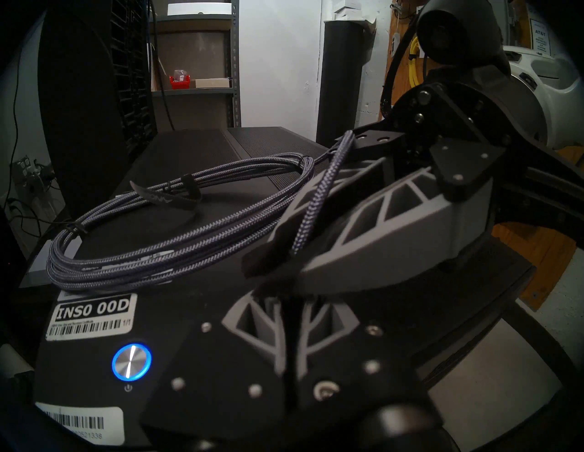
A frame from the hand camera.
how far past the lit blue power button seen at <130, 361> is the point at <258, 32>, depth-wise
120.0cm.
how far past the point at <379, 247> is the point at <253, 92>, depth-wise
140.3cm.
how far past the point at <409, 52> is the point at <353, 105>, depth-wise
50.8cm.
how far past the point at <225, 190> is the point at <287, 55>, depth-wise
118.7cm.
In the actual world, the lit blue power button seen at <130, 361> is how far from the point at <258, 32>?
178.2cm.
